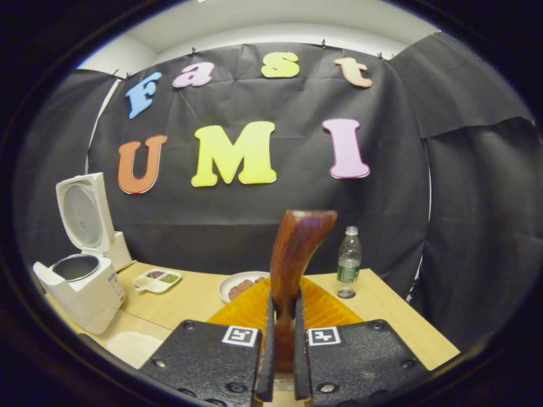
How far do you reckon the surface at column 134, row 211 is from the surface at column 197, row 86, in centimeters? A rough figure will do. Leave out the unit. 75
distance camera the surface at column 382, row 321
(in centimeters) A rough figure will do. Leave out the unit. 6
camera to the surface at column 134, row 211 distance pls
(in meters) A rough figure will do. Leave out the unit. 0.67
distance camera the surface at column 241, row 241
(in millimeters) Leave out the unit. 684
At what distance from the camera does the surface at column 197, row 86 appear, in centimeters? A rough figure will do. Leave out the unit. 66
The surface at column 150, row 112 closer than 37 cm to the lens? No.
